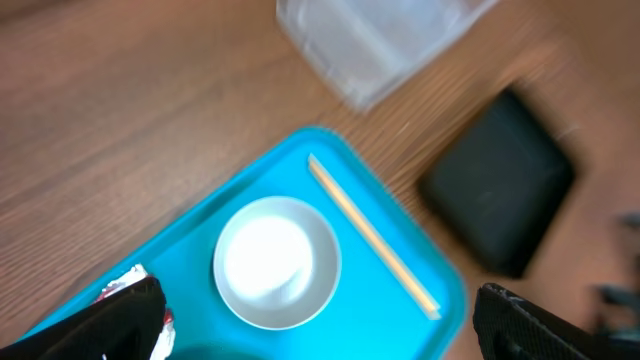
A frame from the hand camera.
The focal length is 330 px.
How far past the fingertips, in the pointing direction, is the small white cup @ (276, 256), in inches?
7.9
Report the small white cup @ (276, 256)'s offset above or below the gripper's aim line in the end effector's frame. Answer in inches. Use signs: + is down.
+5.9
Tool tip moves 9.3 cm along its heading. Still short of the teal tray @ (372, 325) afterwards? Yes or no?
yes
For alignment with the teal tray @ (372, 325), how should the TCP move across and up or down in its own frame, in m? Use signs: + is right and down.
(+0.059, +0.238)
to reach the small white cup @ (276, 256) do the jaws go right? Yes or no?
no
